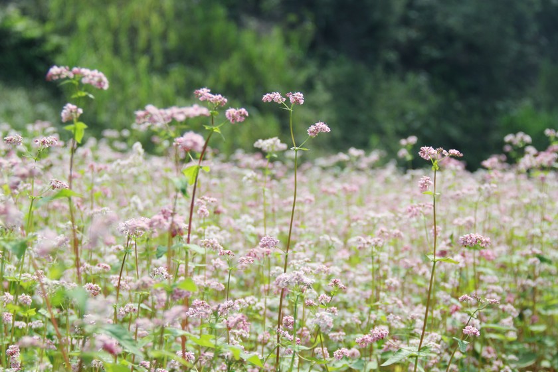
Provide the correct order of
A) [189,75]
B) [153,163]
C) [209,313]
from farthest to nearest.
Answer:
[189,75] > [153,163] > [209,313]

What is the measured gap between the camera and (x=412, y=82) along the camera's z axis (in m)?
18.8

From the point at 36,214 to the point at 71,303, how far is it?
184 centimetres

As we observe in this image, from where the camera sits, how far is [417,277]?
471cm

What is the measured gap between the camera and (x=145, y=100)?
40.2 feet

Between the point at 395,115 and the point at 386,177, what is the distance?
29.7 feet

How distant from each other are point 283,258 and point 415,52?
18255mm

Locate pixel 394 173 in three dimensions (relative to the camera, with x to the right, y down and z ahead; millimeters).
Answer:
(2328, -260, 11133)

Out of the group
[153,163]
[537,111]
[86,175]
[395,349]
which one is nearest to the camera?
[395,349]

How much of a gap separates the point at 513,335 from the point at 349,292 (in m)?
1.25

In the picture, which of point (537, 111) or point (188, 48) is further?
point (537, 111)

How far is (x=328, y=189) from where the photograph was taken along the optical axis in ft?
18.7

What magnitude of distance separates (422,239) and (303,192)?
5.61 ft

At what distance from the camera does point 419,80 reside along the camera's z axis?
19.3 meters

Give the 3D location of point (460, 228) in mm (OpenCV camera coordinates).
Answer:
(1510, 352, 4625)

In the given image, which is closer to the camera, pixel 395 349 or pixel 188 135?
pixel 188 135

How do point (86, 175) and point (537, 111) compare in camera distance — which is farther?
point (537, 111)

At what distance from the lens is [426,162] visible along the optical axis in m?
15.9

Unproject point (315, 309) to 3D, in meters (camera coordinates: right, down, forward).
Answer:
(0.20, 0.68, 3.04)

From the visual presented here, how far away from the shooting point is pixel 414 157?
53.2 feet

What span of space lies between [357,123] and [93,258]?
13483 mm

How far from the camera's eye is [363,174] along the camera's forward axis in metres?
10.1

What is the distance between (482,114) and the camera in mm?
19188
